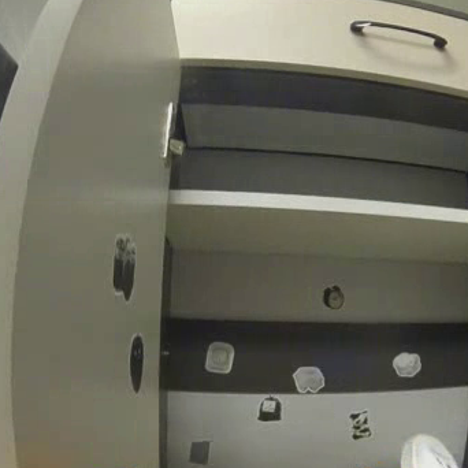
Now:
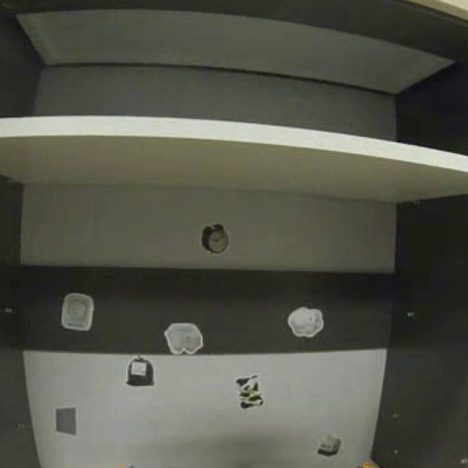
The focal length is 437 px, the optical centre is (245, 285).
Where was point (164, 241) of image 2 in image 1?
[292, 299]
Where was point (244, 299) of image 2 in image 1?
[356, 346]
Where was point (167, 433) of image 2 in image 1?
[288, 462]
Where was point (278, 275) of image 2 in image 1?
[384, 326]
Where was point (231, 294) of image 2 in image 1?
[346, 342]
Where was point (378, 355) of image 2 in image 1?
[465, 391]
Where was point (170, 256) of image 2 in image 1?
[296, 311]
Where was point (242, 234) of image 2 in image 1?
[354, 293]
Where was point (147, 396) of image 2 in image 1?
[273, 429]
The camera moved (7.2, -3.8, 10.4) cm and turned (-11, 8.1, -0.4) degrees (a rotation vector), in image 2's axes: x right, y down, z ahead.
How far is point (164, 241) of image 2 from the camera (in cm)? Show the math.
Match in image 1: (292, 299)
Lens distortion: too large to triangulate
Estimated depth: about 49.5 cm
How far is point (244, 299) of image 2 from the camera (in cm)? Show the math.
Match in image 1: (356, 346)
Lens distortion: too large to triangulate
Estimated depth: about 51.7 cm
